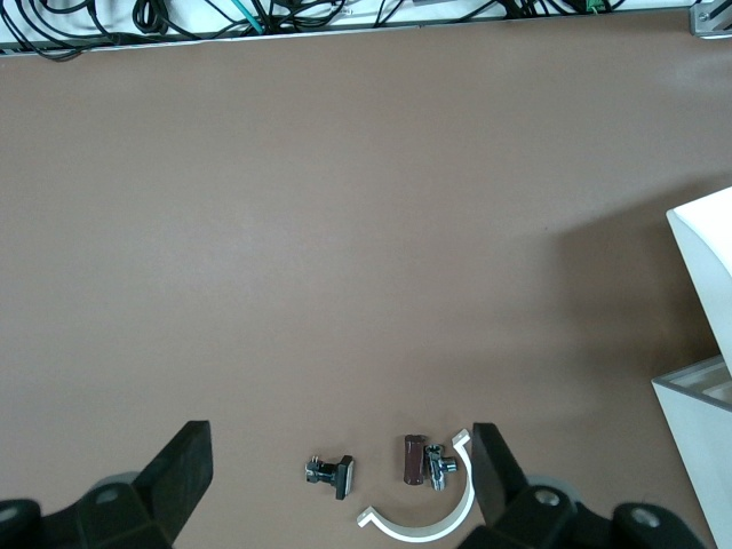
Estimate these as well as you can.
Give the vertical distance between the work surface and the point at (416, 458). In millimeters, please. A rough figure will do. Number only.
20
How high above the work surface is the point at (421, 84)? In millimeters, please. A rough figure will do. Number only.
0
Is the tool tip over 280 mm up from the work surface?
Yes.
